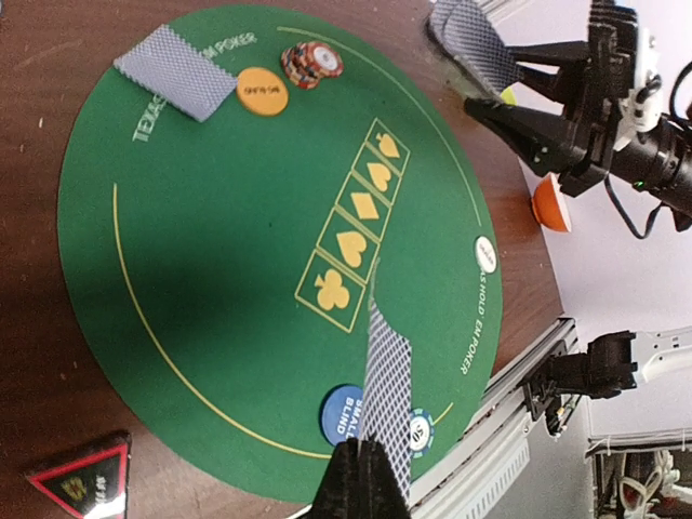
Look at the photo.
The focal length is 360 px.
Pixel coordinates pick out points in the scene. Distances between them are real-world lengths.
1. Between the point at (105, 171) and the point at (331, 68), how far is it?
20.9 cm
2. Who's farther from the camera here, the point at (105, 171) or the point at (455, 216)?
the point at (455, 216)
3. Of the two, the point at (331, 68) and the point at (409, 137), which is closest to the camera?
the point at (331, 68)
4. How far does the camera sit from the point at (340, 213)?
30.0 cm
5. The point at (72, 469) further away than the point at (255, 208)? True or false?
false
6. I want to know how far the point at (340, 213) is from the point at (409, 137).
16.6 cm
